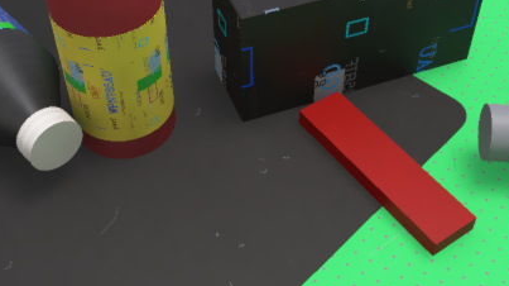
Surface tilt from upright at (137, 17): 0 degrees
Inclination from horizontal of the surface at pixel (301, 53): 90 degrees
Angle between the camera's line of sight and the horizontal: 49 degrees
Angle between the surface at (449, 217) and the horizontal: 0 degrees
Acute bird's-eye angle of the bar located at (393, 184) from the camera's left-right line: 55 degrees
